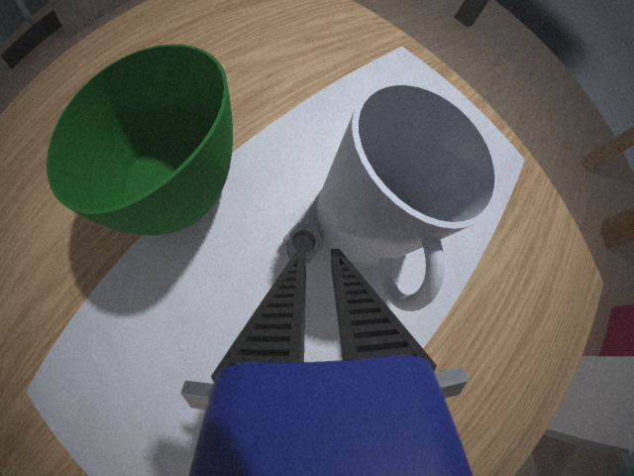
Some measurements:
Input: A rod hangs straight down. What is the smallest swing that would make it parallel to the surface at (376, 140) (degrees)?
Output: 0
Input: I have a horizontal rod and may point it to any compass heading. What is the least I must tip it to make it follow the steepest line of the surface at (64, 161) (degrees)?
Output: 88
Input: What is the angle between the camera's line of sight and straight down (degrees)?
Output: 16
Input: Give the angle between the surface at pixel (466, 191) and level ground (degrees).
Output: 90
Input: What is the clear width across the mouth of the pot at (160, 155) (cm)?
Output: 12
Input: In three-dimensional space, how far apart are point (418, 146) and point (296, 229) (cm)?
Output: 11
